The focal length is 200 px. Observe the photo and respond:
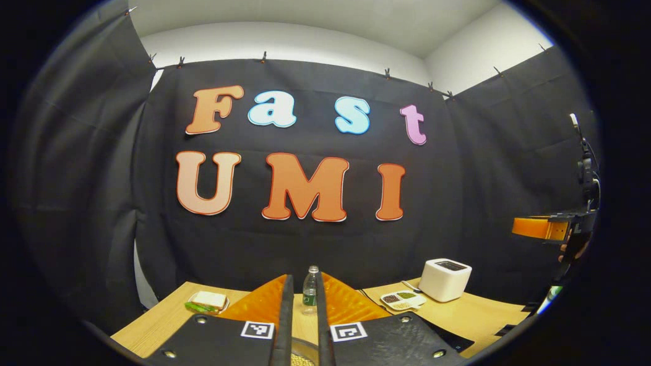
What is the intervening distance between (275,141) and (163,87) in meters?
0.782

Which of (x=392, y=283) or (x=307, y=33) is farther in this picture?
(x=307, y=33)

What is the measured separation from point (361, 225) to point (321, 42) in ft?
4.972

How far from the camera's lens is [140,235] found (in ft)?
1.895

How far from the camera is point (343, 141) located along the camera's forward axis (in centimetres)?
86.9

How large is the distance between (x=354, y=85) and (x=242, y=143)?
65.1 centimetres

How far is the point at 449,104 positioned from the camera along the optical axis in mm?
988

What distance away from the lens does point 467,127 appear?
0.872 m

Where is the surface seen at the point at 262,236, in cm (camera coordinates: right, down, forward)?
(-26.7, 26.4, 79.2)

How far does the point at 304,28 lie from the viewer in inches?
46.66

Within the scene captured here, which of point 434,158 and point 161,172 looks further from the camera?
point 434,158

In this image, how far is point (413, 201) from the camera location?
3.026ft

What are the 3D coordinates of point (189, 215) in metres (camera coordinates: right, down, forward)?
(-0.600, 0.172, 0.724)

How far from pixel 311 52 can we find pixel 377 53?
1.878 feet

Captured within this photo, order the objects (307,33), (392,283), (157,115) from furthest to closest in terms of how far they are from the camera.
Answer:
(307,33)
(392,283)
(157,115)

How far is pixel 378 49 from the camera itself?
1.297 meters

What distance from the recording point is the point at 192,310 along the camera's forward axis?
15.73 inches

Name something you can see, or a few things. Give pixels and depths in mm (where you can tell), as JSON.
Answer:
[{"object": "white toaster", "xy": [444, 279], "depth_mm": 550}, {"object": "plate", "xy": [224, 306]}, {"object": "wooden table", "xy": [167, 321]}, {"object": "clear water bottle", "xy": [310, 290]}]
